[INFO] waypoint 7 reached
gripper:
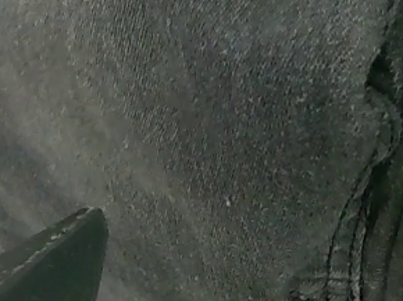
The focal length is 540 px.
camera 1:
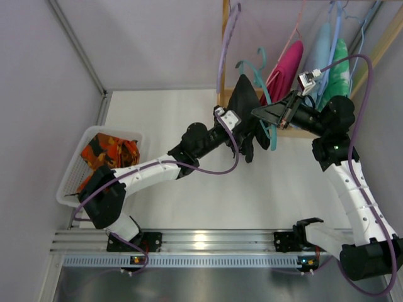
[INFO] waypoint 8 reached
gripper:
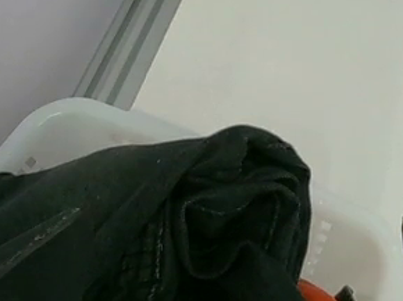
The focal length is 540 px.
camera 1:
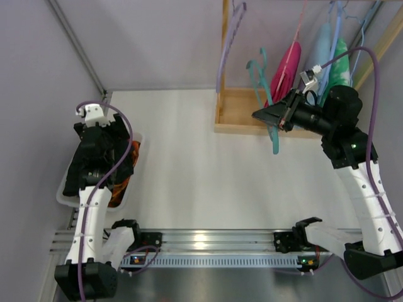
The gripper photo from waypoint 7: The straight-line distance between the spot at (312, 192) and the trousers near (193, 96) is 1.2 inches.
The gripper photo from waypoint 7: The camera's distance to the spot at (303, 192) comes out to 4.3 inches.
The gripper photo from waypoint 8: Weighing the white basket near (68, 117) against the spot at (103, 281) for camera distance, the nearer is the spot at (103, 281).
